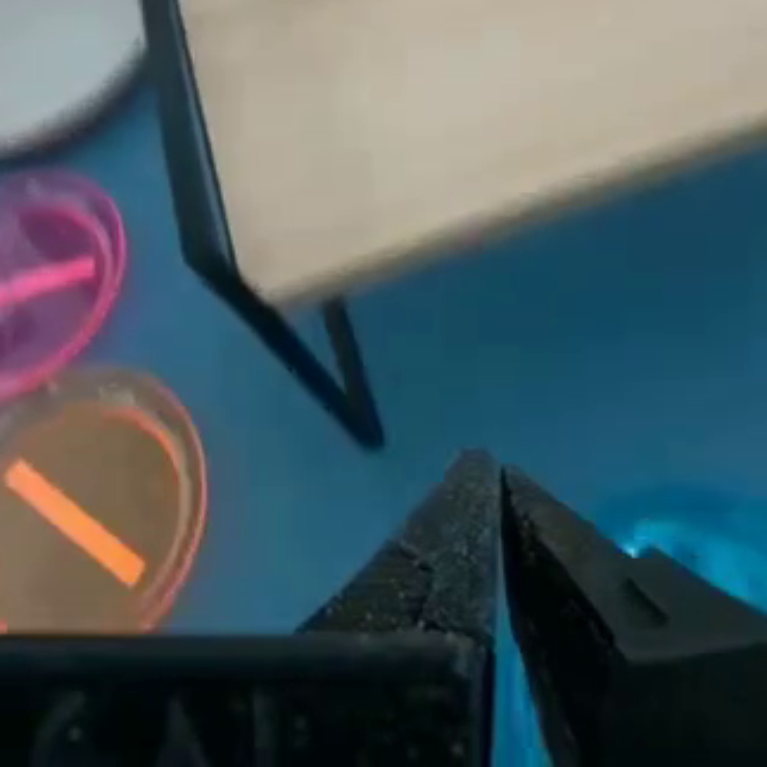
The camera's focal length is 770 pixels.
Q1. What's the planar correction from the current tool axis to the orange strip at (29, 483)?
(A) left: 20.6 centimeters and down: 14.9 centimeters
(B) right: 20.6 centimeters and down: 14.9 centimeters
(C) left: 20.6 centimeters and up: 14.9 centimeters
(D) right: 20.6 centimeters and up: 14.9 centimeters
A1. A

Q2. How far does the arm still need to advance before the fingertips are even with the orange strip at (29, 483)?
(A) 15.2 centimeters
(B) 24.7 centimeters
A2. B

